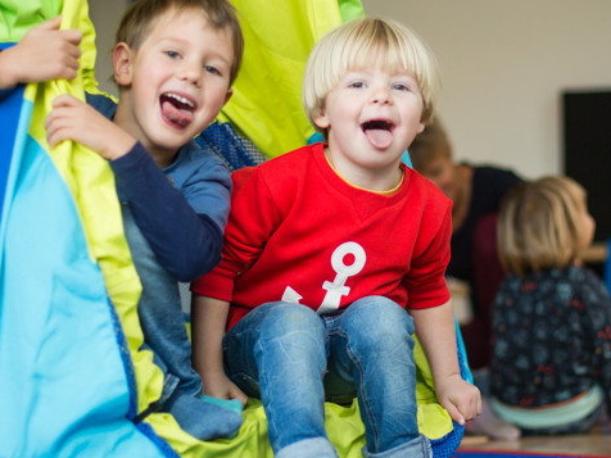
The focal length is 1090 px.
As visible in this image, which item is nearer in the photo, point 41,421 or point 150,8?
point 41,421

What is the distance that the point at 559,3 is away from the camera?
165 inches

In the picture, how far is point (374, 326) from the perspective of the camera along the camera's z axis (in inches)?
49.3

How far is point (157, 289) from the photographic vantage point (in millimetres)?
1248

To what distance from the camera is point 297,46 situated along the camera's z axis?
1.74 metres

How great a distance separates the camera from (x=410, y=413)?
1235mm

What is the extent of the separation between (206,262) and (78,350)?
0.19m

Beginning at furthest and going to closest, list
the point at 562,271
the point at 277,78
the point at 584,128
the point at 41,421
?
1. the point at 584,128
2. the point at 562,271
3. the point at 277,78
4. the point at 41,421

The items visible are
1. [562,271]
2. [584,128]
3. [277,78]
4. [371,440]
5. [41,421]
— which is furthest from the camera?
[584,128]

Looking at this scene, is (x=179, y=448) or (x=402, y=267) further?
(x=402, y=267)

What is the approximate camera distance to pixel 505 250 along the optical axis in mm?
2400

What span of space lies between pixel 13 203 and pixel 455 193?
180 centimetres

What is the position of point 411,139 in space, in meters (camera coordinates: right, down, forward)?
(0.14, -0.12, 1.41)

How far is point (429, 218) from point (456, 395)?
24 centimetres

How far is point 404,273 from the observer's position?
4.71ft

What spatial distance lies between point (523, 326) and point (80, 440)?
147 cm

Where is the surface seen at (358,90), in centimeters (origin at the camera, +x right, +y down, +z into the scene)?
(7, -18, 138)

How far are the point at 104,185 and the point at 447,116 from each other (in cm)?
328

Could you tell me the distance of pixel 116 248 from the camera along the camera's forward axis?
3.81ft

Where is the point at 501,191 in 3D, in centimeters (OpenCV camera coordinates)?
(51, -10, 284)

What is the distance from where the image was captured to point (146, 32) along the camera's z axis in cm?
137

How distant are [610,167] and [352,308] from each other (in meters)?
2.91

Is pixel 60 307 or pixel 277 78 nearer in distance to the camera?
pixel 60 307
